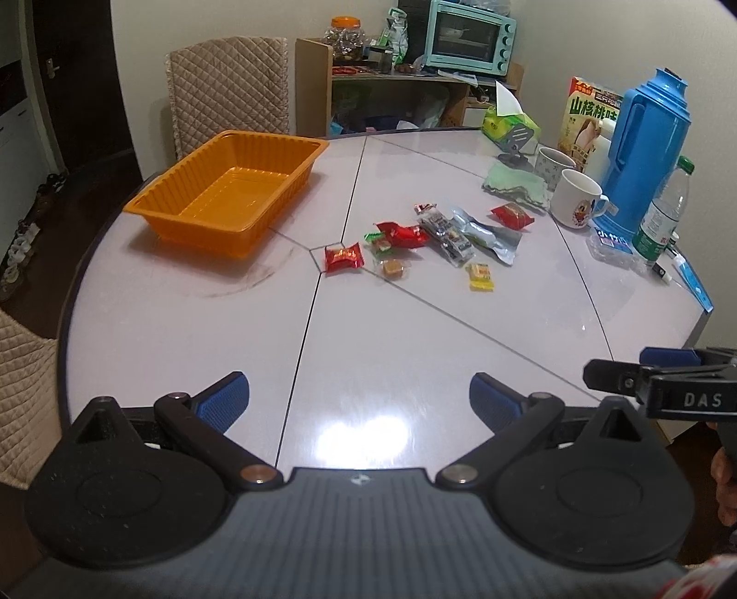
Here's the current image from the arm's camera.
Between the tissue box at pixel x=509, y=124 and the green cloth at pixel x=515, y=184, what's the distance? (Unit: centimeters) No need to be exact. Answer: ~25 centimetres
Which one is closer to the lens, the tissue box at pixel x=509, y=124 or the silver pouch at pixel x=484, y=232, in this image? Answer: The silver pouch
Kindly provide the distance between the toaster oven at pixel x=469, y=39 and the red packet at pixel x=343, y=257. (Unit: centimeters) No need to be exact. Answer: ~132 centimetres
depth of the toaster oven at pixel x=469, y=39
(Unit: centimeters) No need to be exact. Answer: ~110 centimetres
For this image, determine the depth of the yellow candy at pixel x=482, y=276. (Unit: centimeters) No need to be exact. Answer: ~41 centimetres
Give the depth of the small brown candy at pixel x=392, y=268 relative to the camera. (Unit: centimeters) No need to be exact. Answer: ~41 centimetres
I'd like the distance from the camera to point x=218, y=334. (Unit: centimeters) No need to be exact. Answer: ~34 centimetres
